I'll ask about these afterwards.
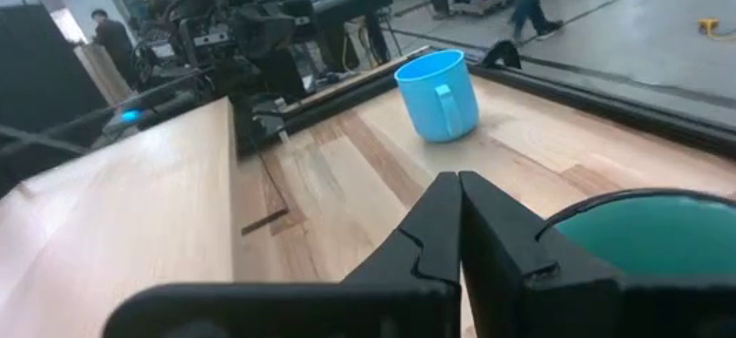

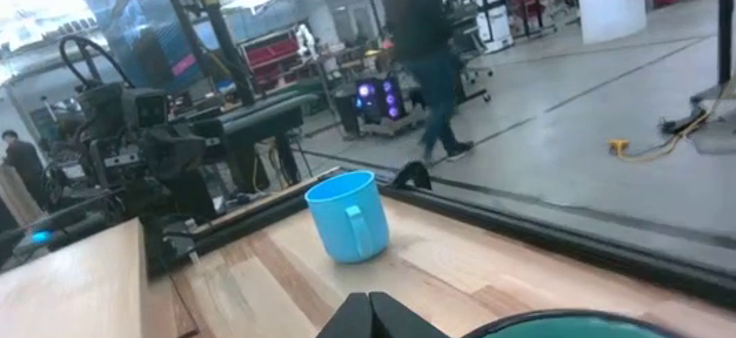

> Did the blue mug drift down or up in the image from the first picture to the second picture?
down
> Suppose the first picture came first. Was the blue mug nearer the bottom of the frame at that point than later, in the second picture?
no
